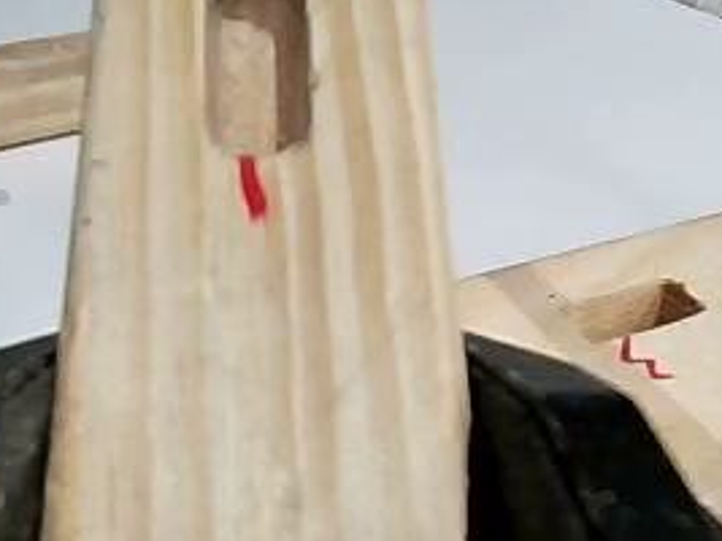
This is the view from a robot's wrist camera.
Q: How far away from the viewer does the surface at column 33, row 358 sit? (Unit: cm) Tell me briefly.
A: 8 centimetres.
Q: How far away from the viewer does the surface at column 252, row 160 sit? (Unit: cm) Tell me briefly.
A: 9 centimetres.
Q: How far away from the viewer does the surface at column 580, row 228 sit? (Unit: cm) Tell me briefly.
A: 28 centimetres.
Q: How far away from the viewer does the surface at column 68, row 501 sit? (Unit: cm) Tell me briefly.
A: 7 centimetres.
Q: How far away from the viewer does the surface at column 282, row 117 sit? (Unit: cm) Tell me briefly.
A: 9 centimetres.
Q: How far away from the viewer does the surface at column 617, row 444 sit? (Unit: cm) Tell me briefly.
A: 7 centimetres.
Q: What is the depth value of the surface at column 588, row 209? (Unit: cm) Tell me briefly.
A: 29 centimetres.
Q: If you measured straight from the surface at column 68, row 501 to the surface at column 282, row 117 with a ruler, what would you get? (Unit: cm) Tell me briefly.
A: roughly 5 centimetres
